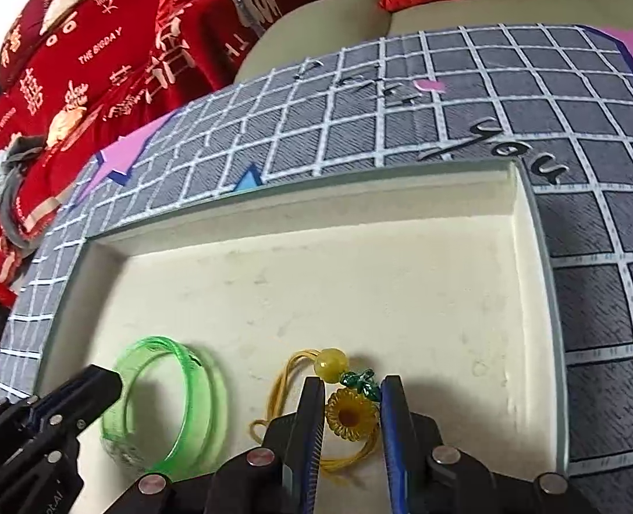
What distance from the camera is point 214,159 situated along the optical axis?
0.919 ft

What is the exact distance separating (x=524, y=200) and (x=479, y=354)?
0.062 metres

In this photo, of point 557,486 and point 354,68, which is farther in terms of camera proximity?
point 354,68

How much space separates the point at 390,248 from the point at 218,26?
0.747 meters

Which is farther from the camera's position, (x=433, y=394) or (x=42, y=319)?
(x=42, y=319)

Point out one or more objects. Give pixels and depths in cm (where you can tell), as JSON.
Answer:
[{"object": "round yellow bead", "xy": [331, 361], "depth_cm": 12.9}, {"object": "small green leaf charm", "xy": [359, 380], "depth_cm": 12.0}, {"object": "sunflower charm", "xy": [350, 415], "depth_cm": 11.7}, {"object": "yellow cord bracelet", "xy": [295, 396]}]

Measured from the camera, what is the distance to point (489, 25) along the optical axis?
261mm

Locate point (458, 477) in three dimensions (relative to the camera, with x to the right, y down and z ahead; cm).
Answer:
(3.0, 4.7, 6.2)

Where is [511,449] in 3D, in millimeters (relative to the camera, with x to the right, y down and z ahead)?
(68, 67, 99)

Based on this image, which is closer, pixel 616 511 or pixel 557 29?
pixel 616 511

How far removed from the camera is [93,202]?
0.365m

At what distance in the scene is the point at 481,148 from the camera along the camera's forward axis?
0.590ft

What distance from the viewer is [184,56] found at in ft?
2.251

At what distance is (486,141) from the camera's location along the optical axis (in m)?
0.182

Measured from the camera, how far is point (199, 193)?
0.262m

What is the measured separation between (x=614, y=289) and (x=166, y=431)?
0.222 metres

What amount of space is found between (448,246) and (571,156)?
0.315ft

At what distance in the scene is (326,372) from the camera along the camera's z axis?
12.7 cm
